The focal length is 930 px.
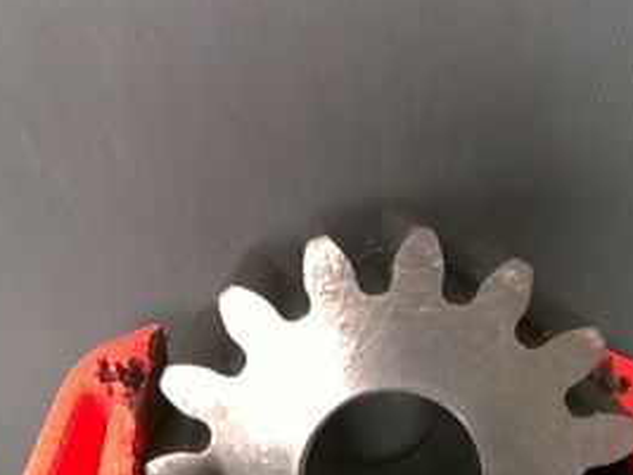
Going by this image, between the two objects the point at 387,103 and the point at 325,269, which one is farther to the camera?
the point at 387,103

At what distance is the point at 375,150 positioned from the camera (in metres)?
0.105

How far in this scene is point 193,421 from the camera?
84 mm

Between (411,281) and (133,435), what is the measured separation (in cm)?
2.7

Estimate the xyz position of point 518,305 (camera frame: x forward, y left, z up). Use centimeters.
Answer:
(7.7, -1.6, -0.5)

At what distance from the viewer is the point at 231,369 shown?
0.261ft

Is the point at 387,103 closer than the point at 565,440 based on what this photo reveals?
No

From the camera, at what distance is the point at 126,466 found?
3.00 inches

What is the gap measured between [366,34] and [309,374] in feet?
0.144

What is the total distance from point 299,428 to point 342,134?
4.0 centimetres

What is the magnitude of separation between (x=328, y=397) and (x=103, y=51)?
0.051 metres

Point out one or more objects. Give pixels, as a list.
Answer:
- smaller gear [387,466]

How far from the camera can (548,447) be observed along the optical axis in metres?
0.077

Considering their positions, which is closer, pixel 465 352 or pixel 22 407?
pixel 465 352

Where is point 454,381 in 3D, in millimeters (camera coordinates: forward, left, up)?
(76, -11, -11)

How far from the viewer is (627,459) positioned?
0.266 ft

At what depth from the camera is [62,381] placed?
0.108m

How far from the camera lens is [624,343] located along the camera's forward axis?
108 mm
